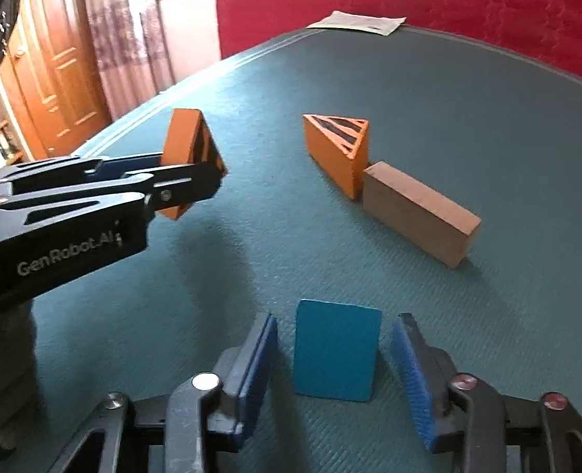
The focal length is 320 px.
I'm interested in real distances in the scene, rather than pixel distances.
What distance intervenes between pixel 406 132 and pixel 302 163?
0.081 metres

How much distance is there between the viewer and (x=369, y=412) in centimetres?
10.3

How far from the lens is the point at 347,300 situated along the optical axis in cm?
13.5

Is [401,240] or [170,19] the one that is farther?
[170,19]

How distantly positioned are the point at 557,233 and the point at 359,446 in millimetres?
156

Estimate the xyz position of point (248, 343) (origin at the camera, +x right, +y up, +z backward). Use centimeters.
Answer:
(-1.4, -3.4, -9.7)

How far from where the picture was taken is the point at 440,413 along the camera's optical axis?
6.4 centimetres

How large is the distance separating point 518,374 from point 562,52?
20.12 inches

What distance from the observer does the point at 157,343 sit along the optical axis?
0.134m

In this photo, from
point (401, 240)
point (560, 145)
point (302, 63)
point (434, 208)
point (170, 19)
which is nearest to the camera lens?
point (434, 208)

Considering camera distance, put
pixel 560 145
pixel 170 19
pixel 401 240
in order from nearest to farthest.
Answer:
pixel 401 240 → pixel 560 145 → pixel 170 19

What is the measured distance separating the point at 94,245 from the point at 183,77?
192.0 cm

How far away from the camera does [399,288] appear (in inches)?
5.31

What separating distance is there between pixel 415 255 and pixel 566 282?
0.085m

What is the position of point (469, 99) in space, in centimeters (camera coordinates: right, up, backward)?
(16.0, 12.8, -24.2)

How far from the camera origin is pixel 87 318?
0.483ft

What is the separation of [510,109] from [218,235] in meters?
0.272

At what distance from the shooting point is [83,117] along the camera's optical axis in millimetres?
1922

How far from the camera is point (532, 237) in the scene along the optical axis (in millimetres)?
138

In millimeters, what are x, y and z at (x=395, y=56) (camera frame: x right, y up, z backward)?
(119, 218, -327)

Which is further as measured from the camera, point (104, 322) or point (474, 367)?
point (104, 322)

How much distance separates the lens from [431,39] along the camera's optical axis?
37.8cm

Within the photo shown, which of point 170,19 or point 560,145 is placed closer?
point 560,145
